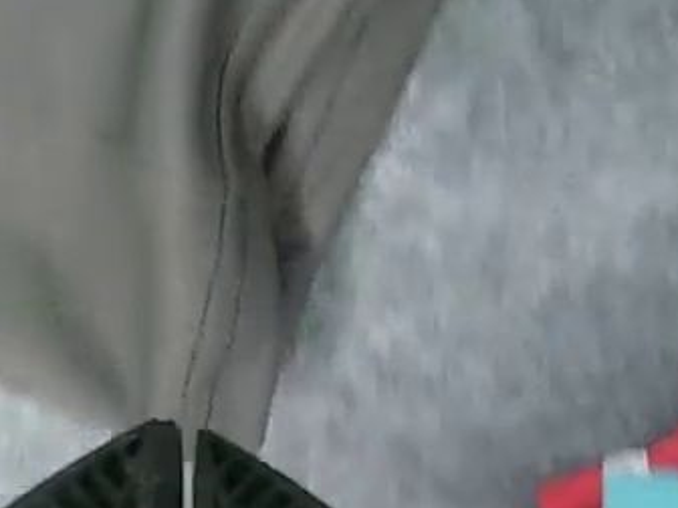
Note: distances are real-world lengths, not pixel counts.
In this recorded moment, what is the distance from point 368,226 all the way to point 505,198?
0.094ft

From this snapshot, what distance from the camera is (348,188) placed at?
19.1 centimetres

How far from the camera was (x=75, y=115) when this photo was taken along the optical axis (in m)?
0.181

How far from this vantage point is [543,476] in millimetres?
222

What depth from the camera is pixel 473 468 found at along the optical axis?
22.0 centimetres

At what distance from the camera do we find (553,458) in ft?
0.723

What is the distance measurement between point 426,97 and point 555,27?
0.027m

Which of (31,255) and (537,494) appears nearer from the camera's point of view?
(31,255)

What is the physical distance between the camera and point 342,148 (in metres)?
0.186

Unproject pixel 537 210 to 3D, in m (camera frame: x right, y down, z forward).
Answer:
(0.041, -0.009, 0.195)

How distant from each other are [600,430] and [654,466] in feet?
0.045

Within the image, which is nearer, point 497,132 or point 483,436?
point 497,132

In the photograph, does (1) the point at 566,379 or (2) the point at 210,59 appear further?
(1) the point at 566,379

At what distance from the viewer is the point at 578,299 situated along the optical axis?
8.05 inches

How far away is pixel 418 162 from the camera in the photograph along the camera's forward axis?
0.622 feet

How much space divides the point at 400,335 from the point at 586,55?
0.069m

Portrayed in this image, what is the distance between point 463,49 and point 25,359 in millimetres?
113

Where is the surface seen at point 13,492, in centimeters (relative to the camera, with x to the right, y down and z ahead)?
(-7.9, 5.8, 21.3)

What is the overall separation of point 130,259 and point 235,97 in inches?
1.55

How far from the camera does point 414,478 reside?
0.721ft

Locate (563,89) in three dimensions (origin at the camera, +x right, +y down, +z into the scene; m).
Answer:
(0.044, -0.032, 0.186)
